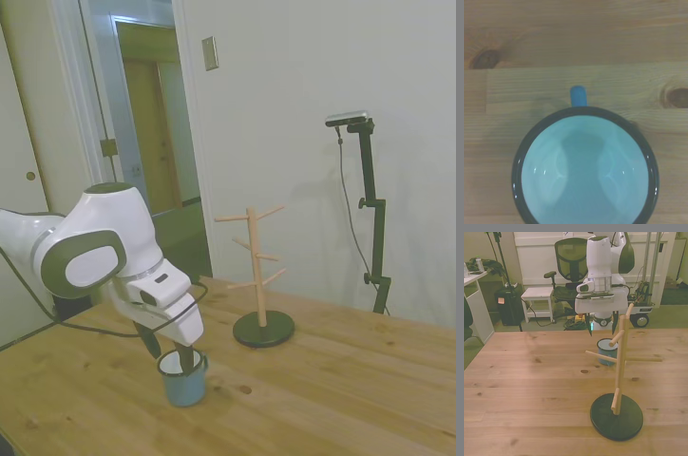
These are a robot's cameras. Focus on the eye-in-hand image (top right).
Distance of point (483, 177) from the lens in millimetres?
260 mm

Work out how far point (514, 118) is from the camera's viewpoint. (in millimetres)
271 mm

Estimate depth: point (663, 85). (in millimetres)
272 mm

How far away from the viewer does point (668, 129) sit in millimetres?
262 mm

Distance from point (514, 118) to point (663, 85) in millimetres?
144 mm

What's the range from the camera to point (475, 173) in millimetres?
261 mm

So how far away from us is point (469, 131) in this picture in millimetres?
270 mm

